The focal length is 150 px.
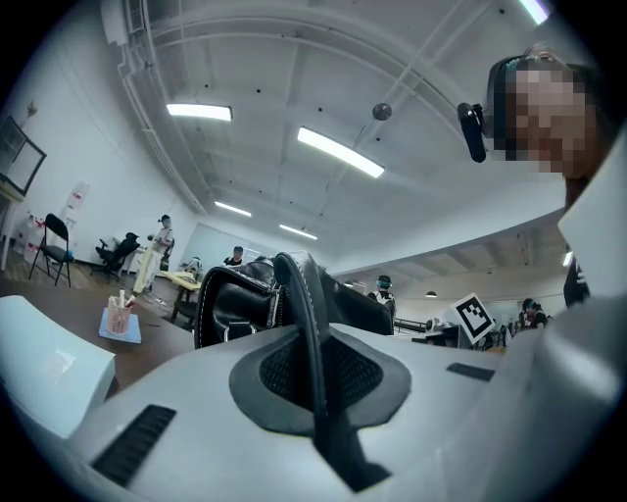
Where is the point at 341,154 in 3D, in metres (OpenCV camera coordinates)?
(0.342, -1.231, 1.695)

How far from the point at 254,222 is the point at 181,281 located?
405.3cm

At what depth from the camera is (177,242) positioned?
3.76m

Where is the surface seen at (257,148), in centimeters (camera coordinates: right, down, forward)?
(-131.9, -232.8, 287.6)

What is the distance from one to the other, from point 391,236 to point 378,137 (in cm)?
205.8

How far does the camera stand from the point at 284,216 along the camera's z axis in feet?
17.50

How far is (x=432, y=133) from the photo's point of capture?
159.5 cm

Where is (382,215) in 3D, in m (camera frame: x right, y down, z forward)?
(1.833, -0.944, 3.744)

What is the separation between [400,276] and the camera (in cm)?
741.6

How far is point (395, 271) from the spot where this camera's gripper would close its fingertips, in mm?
8091

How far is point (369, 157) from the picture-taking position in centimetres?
246.2

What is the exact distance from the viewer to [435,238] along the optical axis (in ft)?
6.61

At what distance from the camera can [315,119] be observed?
202.0cm

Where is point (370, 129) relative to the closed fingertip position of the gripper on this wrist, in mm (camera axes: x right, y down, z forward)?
(913, -2033, 1845)

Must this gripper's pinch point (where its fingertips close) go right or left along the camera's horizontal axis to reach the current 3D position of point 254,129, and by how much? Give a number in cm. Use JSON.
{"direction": "left", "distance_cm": 124.4}

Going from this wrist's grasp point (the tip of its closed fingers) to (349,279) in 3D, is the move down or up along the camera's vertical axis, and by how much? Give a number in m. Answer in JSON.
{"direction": "down", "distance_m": 1.456}

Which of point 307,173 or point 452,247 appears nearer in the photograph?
point 452,247

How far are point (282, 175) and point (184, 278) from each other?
10.526 feet

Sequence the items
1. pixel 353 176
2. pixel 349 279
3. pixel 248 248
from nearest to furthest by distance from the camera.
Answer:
1. pixel 353 176
2. pixel 248 248
3. pixel 349 279

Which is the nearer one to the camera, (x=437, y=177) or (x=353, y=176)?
(x=437, y=177)

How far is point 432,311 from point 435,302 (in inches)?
17.49

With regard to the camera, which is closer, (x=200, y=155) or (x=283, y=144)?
(x=283, y=144)

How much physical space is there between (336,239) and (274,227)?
2559 millimetres

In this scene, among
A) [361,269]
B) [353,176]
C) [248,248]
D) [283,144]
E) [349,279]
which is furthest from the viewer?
[349,279]

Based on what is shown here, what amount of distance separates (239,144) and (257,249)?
3383 millimetres

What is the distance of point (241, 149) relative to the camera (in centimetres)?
295.3

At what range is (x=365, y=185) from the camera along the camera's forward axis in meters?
3.19
